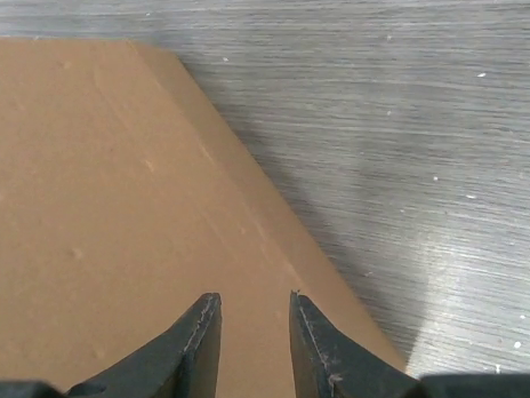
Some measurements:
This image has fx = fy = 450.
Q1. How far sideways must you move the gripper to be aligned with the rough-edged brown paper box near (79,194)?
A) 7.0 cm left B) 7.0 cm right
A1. A

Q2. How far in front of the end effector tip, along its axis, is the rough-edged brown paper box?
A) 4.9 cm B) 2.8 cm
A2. A

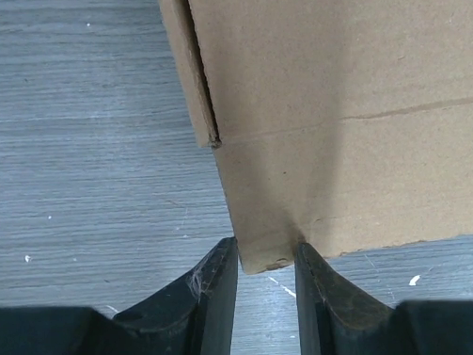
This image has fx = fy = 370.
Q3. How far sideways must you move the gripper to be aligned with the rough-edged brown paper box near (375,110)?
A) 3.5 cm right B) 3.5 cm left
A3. A

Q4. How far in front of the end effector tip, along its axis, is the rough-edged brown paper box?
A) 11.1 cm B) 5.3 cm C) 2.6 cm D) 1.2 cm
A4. D

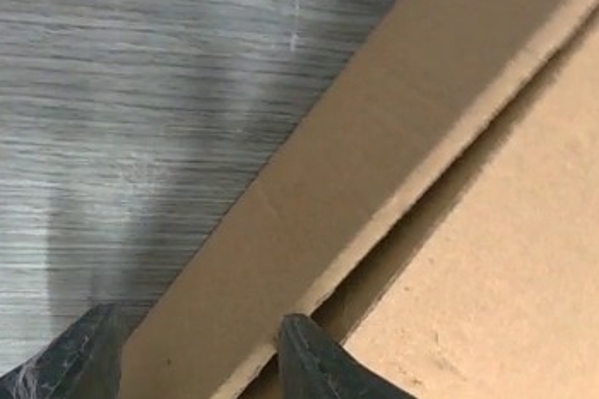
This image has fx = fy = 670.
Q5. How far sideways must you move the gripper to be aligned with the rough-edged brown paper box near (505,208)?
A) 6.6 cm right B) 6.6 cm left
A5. A

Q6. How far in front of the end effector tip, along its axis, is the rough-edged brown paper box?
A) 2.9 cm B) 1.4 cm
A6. B

